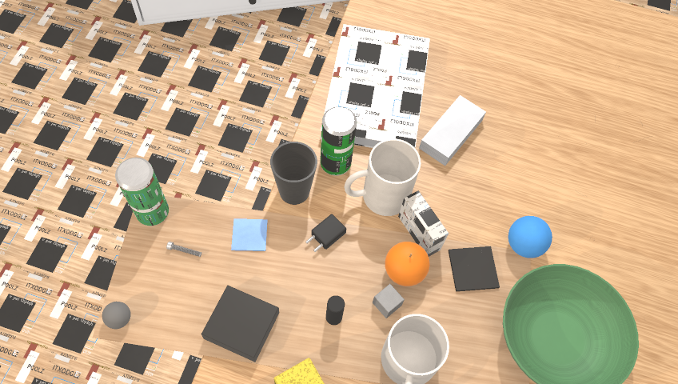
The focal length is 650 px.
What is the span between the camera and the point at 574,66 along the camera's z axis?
1230 mm

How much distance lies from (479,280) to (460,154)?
0.758ft

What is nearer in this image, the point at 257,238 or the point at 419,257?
the point at 419,257

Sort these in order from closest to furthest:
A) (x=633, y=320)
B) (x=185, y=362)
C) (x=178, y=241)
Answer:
(x=633, y=320), (x=178, y=241), (x=185, y=362)

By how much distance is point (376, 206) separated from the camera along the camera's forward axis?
1.05 m

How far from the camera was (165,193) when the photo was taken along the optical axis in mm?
2071

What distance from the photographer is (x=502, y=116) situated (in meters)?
1.17

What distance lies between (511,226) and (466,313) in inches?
6.07

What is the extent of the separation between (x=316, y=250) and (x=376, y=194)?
0.428 ft

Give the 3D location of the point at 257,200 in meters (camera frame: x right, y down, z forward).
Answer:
(-0.259, 0.027, 2.076)

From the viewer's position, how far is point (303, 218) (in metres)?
1.06

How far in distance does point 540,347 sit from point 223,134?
4.766ft

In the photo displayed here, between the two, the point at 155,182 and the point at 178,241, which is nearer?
the point at 155,182

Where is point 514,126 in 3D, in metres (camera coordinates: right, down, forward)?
(0.313, -0.116, 1.160)

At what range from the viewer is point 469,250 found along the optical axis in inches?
40.98

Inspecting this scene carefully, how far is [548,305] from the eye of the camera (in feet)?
3.30

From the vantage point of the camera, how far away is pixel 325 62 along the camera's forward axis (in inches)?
47.40

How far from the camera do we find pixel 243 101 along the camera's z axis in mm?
2245

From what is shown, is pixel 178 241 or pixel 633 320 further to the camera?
pixel 178 241

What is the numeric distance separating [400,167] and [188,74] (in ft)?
4.66

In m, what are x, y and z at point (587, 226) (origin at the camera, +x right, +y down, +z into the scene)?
(0.411, 0.058, 1.077)

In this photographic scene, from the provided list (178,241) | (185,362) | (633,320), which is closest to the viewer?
(633,320)

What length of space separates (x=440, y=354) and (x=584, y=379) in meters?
0.22
